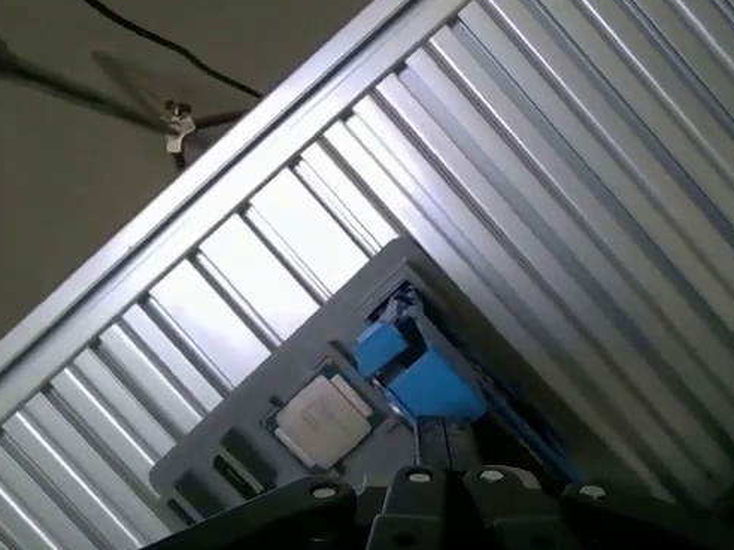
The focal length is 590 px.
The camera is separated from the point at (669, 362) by 329 millimetres.
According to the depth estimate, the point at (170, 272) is 343 millimetres from the camera.
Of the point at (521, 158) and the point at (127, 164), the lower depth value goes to the point at (521, 158).
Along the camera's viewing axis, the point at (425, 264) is 330 millimetres out.
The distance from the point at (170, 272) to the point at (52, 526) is 169 millimetres.
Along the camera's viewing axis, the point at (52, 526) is 359 millimetres out.
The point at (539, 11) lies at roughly 322 millimetres from the camera.
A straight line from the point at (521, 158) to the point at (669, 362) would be 145 millimetres long.
